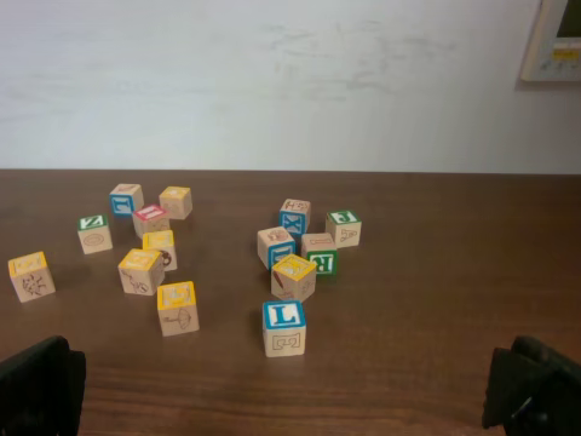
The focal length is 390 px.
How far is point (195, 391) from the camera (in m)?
0.28
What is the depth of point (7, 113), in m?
0.61
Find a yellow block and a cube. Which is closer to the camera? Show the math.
Yellow block: at (176, 292), depth ≈ 33.2 cm
Cube: at (30, 274), depth ≈ 36.5 cm
Depths: 33.2 < 36.5
Closer: yellow block
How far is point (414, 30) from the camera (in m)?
0.52
